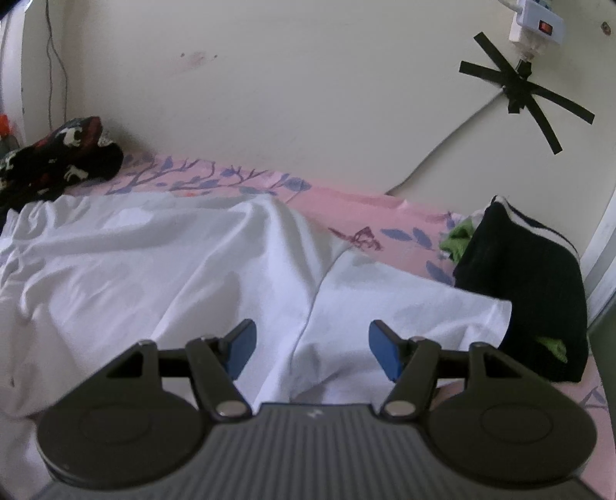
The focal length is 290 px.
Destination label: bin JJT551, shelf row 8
Is the wall at <308, 96> less than 40 cm out from the lens? Return JSON. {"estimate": true}
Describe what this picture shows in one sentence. A white cloth is spread over a pink bed with a leafy pattern, with a black and green pillow to the right, a dark patterned bundle to the left, a pale wall behind, and black and blue gripper fingers in the foreground.
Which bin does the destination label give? Bin JJT551
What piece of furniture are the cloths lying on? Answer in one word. Bed
please estimate depth for point <208, 106>
[centimeters] A rough figure will do. Return JSON. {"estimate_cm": 37}
Depth estimate for point <253, 170>, please. [centimeters] A rough figure will do. Return JSON. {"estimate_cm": 40}
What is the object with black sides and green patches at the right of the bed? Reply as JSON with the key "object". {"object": "pillow"}
Now find how far point <288, 188> is from point <327, 168>. [centimeters] A rough figure will do. Return JSON. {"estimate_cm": 7}
